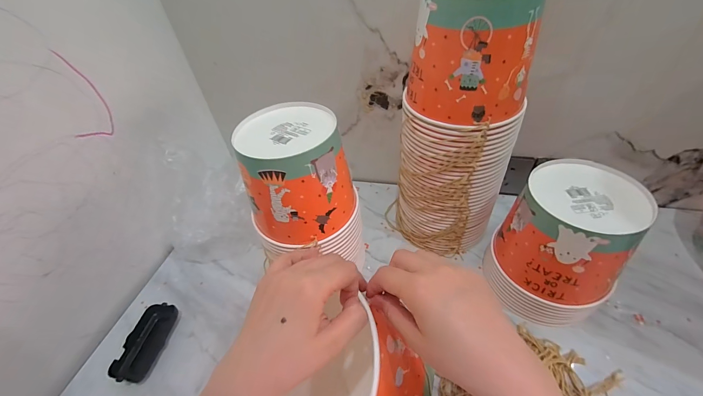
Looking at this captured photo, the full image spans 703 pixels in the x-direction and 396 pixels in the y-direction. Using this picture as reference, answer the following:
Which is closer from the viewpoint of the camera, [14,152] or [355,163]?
[14,152]

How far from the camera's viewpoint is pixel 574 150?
55.1cm

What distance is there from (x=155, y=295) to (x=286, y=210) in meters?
0.355

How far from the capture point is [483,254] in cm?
53.7

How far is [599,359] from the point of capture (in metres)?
0.406

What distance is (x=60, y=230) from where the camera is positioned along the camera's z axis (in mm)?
434

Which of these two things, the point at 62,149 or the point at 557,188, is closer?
the point at 557,188

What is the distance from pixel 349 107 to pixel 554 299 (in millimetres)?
454

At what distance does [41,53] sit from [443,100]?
0.500 m

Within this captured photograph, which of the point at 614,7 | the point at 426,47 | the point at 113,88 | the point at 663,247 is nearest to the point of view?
the point at 426,47

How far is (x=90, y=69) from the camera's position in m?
0.428

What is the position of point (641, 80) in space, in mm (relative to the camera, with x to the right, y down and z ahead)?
(430, -174, 449)

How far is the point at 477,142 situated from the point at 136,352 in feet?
1.906

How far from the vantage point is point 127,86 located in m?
0.480

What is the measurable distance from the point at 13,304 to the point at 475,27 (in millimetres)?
654

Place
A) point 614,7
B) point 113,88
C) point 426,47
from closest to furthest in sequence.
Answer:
point 426,47, point 614,7, point 113,88

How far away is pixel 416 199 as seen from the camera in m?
0.492

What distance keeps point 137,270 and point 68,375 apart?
17.0 cm

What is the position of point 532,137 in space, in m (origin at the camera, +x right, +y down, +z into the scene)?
(0.330, -0.110, 0.553)

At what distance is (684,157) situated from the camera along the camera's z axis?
503mm

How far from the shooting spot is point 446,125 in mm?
380

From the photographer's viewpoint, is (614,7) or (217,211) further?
(217,211)

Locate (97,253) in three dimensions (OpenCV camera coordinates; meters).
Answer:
(-0.408, 0.090, 0.487)
